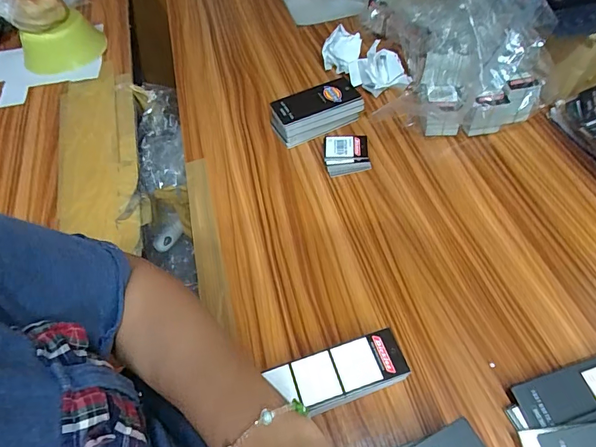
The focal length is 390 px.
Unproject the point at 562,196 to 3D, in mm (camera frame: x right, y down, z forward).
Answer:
(295, -30, 439)

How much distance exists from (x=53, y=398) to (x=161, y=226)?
367 mm

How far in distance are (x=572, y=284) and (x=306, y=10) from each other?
0.62 meters

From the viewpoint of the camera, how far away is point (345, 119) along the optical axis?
1.680ft

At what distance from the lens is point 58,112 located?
0.59 m

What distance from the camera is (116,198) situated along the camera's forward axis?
0.48 meters

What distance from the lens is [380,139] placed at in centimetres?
51.9

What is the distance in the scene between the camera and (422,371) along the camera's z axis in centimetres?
33.9

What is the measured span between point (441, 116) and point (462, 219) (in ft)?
0.44

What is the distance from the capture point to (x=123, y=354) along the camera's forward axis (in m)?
0.28

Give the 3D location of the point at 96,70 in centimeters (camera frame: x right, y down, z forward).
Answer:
(-32.2, -24.5, 62.7)

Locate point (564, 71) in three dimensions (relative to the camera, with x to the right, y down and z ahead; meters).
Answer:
(0.319, -0.181, 0.470)

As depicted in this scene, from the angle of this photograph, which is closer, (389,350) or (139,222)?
(389,350)

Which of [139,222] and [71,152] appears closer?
[139,222]

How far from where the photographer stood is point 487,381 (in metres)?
0.33

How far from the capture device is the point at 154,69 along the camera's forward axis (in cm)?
105.1

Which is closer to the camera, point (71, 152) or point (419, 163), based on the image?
point (419, 163)

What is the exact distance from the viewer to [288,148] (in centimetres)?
50.7

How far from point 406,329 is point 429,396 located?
59 mm

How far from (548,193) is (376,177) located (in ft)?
0.63

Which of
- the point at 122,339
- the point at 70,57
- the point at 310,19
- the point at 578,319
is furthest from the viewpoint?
the point at 310,19

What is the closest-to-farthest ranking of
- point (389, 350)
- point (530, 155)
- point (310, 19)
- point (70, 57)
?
point (389, 350) → point (530, 155) → point (70, 57) → point (310, 19)

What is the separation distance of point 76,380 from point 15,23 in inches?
24.78
